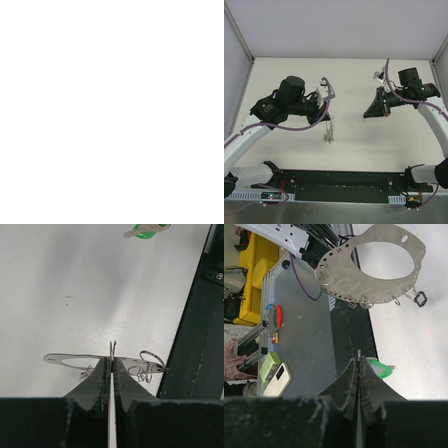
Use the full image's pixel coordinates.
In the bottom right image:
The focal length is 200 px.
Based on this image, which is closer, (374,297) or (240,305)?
(374,297)

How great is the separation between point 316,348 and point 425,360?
0.34 meters

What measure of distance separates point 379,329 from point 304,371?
29.5 cm

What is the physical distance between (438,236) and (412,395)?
33.3cm

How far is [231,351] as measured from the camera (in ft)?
3.28

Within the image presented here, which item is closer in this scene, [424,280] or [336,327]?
[424,280]

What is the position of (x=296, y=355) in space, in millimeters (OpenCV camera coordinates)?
(-130, 63, 692)

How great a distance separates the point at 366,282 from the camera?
0.26 metres

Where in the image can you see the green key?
[380,369]

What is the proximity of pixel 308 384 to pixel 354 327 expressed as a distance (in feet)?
0.74

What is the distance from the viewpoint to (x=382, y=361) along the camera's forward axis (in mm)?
434

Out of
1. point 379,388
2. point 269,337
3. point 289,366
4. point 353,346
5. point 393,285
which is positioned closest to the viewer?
point 379,388

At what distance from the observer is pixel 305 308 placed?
0.72 metres

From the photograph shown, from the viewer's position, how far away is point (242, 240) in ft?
9.85

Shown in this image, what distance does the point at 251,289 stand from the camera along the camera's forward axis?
2.45 metres

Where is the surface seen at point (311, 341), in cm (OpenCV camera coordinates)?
(-7.3, 1.7, 64.3)

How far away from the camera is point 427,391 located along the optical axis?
13.73 inches

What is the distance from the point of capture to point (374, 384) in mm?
92
